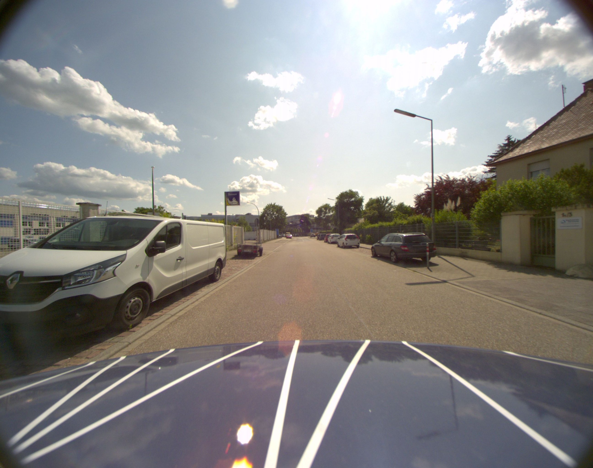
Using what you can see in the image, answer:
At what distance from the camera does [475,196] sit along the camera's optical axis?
2058 cm

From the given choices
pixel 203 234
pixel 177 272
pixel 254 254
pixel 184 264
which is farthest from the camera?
pixel 254 254

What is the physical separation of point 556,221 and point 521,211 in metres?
1.87

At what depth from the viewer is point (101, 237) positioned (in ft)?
15.6

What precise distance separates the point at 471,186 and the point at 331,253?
50.9 feet

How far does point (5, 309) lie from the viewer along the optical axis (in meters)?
2.61

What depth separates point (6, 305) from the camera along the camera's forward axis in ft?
8.42

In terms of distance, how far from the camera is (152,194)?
15981mm

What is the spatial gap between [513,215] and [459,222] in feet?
15.6

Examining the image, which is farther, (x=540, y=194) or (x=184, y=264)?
(x=540, y=194)

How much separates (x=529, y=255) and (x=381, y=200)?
43.6 meters

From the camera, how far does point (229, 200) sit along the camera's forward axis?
22.2 m

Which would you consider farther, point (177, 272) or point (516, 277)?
point (516, 277)

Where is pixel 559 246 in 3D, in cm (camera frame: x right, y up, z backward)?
(858, -35, -684)

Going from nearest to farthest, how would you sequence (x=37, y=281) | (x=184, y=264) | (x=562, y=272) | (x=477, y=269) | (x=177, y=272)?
(x=37, y=281)
(x=177, y=272)
(x=184, y=264)
(x=562, y=272)
(x=477, y=269)

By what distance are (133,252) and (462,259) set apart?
13.3 m

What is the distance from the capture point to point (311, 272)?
8.70 metres

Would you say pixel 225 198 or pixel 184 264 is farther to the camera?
pixel 225 198

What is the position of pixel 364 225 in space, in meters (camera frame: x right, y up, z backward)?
(9.31, 1.57, -29.22)

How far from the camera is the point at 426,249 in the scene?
9.37 meters

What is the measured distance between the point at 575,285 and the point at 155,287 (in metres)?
10.8

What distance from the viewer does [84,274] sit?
293cm

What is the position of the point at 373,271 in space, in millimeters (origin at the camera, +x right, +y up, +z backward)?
(3253, -1490, -8910)
